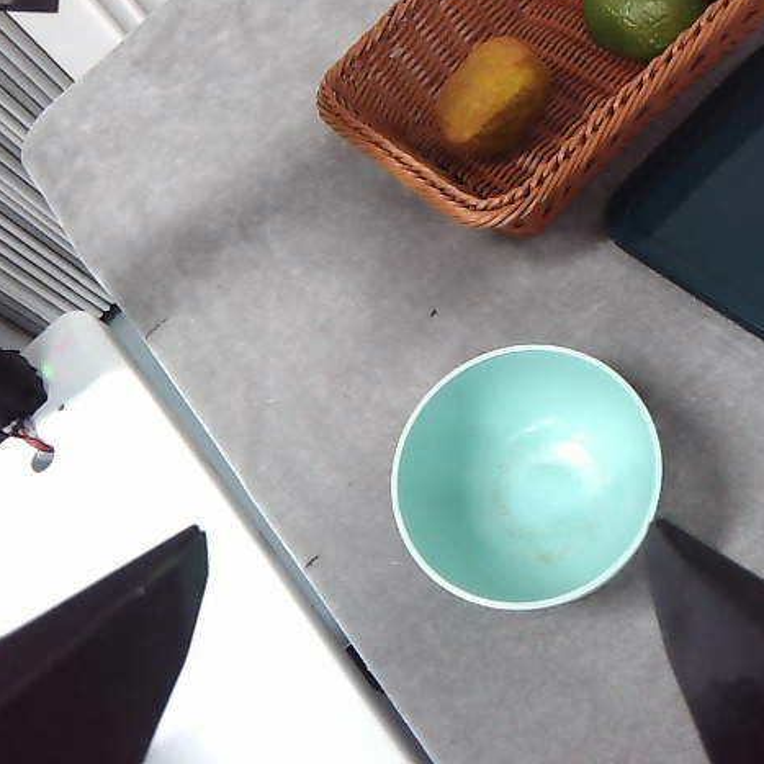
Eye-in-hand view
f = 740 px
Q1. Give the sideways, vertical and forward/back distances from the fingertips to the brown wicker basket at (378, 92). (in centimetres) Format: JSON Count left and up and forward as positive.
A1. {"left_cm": 3.2, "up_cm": 6.6, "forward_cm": 42.3}

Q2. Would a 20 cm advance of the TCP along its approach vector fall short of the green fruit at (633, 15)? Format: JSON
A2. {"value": true}

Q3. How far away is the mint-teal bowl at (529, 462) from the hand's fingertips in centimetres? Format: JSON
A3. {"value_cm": 25.9}

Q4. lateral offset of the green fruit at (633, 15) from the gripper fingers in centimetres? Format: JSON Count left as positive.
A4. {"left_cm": -11.4}

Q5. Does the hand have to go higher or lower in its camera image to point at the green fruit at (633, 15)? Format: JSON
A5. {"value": "up"}

